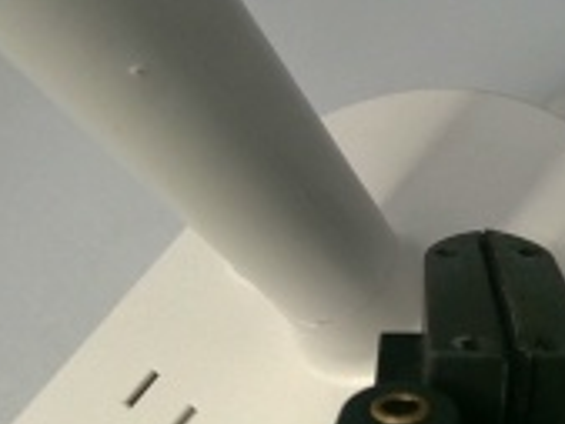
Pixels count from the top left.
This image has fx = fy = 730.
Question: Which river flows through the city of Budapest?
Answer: The Danube

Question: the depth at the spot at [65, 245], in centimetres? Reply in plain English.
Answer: Looks like 22.5 cm.

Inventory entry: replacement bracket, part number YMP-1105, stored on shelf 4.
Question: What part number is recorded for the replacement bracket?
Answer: The recorded part number is YMP-1105.

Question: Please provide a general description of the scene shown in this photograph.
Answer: A thick, pale cylindrical form extends diagonally from the upper left and meets a flat, light-coloured surface with a rounded edge and small dark slots. A black mechanical part, apparently belonging to the gripper, occupies the lower right corner. The background is a plain greyish surface with soft shadows.

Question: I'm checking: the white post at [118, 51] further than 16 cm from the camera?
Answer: No

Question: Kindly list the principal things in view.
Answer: Pale cylinder, light flat surface with slots, black gripper part

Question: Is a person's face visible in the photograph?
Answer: No, none is visible.

